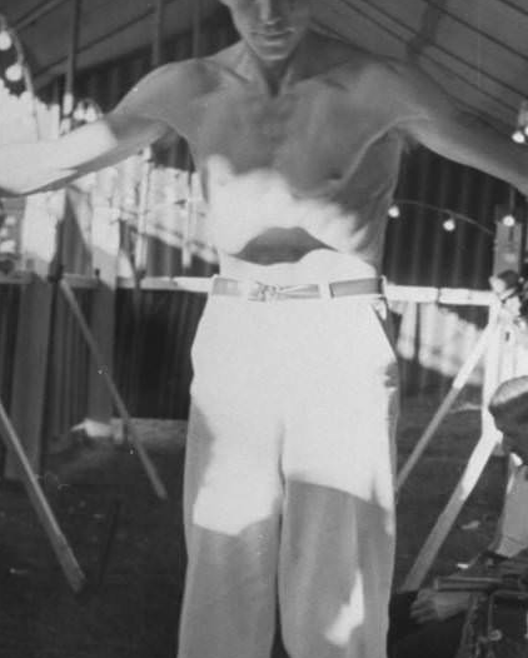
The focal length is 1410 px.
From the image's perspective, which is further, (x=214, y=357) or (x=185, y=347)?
(x=185, y=347)

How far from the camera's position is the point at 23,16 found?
4.80 m

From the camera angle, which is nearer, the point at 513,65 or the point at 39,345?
the point at 513,65

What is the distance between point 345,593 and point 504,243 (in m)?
1.55

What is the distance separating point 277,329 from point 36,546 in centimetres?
251

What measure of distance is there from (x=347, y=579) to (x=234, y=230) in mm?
549

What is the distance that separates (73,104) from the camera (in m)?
4.24

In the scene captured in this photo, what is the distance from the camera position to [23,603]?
4304 millimetres

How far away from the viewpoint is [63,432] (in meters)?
4.65

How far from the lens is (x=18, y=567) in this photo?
4.32m

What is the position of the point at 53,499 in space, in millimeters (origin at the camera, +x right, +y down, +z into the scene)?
(-657, 533, 4409)

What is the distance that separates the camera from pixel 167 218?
3497 millimetres

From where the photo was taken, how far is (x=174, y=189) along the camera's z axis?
362 centimetres

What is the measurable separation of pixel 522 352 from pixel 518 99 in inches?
26.8

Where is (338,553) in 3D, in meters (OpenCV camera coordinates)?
(0.11, 0.33, 2.05)

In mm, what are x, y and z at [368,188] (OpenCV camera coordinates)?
(158, -213, 2127)

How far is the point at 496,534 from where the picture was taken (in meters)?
3.42

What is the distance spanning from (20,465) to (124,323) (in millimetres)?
773

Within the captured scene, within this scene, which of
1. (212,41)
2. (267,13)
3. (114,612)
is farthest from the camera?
(114,612)

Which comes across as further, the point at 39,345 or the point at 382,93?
the point at 39,345

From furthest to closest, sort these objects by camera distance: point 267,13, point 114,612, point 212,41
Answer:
point 114,612
point 212,41
point 267,13

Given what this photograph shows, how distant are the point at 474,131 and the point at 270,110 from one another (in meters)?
0.31

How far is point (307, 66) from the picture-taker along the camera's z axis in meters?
2.12
